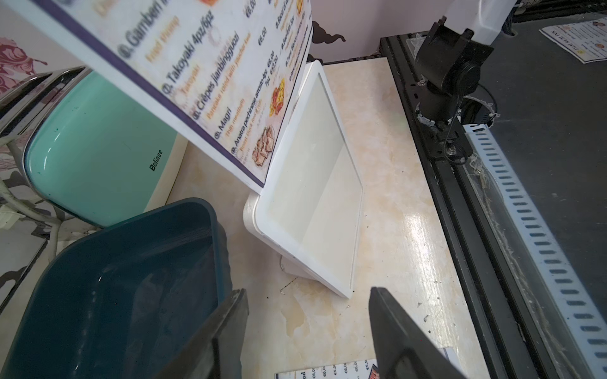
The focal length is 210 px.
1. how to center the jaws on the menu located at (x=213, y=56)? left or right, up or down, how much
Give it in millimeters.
left 42 millimeters and up 92 millimeters
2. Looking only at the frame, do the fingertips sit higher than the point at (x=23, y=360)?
yes
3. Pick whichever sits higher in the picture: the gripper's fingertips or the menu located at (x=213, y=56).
the menu located at (x=213, y=56)
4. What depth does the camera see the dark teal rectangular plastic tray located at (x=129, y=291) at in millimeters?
roughly 331 millimeters
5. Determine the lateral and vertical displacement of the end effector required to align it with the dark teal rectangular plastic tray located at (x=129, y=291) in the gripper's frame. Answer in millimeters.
left 274 millimeters and down 204 millimeters
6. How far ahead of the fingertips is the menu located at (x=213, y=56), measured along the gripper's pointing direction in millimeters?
roughly 49 millimeters
